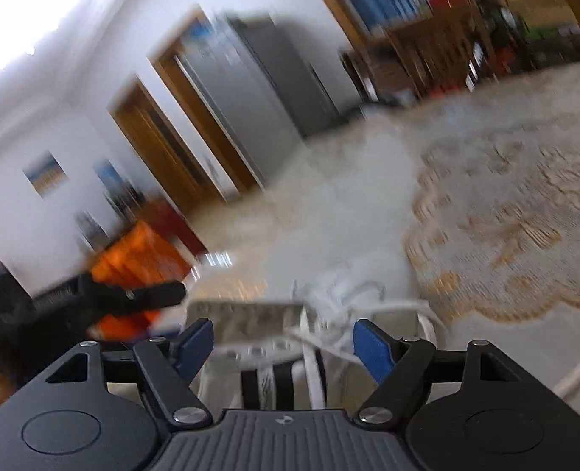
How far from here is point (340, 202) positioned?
43.8cm

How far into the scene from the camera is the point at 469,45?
0.923 meters

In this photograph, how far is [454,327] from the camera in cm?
18.9

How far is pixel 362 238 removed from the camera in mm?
338

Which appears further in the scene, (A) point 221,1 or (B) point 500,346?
(A) point 221,1

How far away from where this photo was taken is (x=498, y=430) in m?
0.042

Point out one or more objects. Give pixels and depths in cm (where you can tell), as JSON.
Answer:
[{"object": "blurred black bar", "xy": [132, 296]}, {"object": "lace-covered table", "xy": [522, 207]}, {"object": "white shoe", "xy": [276, 376]}, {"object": "grey fridge", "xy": [272, 75], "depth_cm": 188.0}]

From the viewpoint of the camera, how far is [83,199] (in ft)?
10.849

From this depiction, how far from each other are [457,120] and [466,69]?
3.151 feet

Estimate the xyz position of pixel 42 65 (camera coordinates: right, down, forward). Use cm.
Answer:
(-255.6, -180.0, 216.4)

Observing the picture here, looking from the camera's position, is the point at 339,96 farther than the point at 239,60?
Yes

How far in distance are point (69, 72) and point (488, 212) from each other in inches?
153.16

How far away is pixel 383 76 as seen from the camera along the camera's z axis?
1.962 meters

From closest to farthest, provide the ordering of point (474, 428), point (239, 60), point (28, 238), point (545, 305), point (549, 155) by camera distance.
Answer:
point (474, 428), point (545, 305), point (549, 155), point (239, 60), point (28, 238)

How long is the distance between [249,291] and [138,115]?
3.885m

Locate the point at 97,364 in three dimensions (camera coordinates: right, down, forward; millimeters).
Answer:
(-50, 33, 66)

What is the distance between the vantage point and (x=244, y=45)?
172.3cm

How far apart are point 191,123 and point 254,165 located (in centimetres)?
120.3
